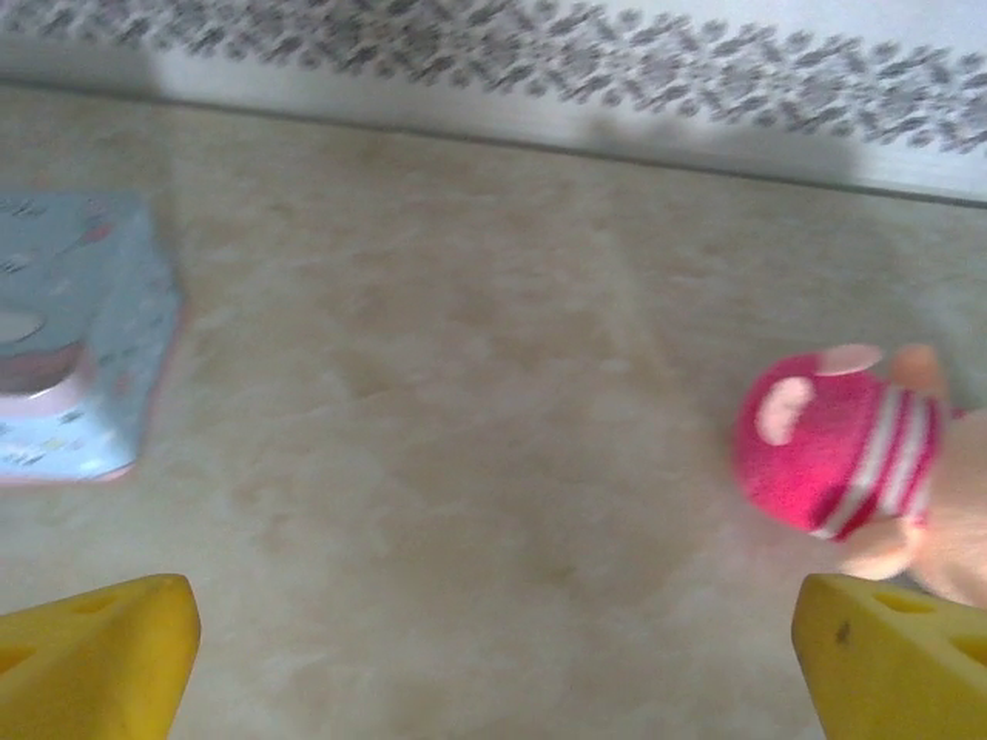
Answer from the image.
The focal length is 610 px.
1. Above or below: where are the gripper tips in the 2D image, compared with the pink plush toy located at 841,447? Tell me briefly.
The gripper tips appear below the pink plush toy located at 841,447 in the 2D image.
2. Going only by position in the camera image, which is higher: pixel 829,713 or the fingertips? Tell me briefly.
In the camera image, the fingertips appear higher than pixel 829,713.
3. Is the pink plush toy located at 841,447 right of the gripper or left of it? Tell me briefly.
Right for the pink plush toy located at 841,447.
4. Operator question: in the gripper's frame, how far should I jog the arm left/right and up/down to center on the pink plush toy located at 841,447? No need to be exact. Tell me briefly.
Move 0.15 m to the right and 0.07 m down.
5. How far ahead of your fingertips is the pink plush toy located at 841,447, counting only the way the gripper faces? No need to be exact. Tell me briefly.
0.15 m in the pointing direction.
